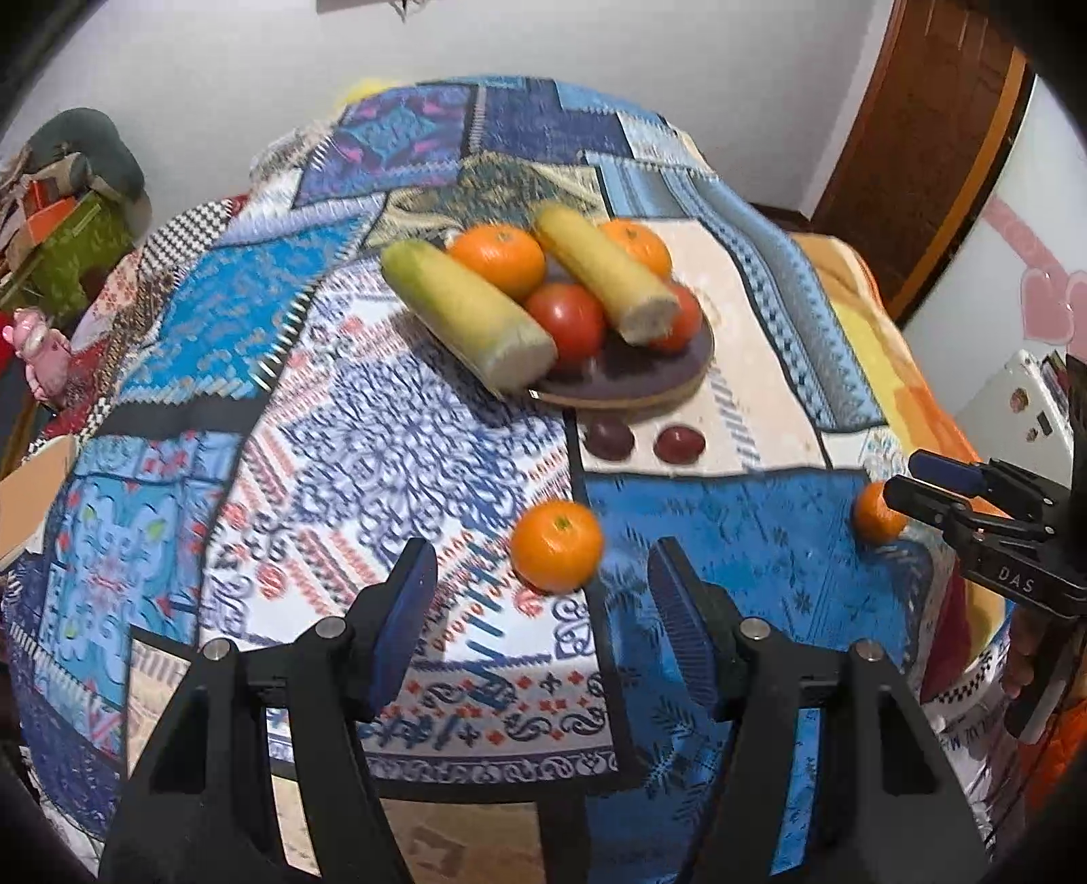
(1) Can you tell me if the yellow-green fruit at x=488, y=332 is too wide for a gripper that opens to 5 centimeters?
A. No B. Yes
Solution: A. No
(2) As seen in the frame, should the small orange at x=556, y=545 be carried up or down to reach the yellow-green fruit at x=488, y=332?
A. down B. up
Solution: B. up
(3) depth check: moving the small orange at x=556, y=545 to the brown plate at x=628, y=375, does it go closer to the camera or farther from it?
A. closer B. farther
Solution: B. farther
(4) Moving the brown plate at x=628, y=375 toward the small orange at x=556, y=545: up or down, as seen in the picture?
A. up B. down
Solution: B. down
(5) right or left: where does the brown plate at x=628, y=375 have to go to get to the patchwork cloth at x=289, y=428?
A. right B. left
Solution: B. left
(6) The patchwork cloth at x=289, y=428 is fixed in place; which horizontal direction should the yellow-green fruit at x=488, y=332 be shifted to reach it?
A. right B. left
Solution: B. left
(7) is the small orange at x=556, y=545 more than 2 centimeters across
A. No B. Yes
Solution: B. Yes
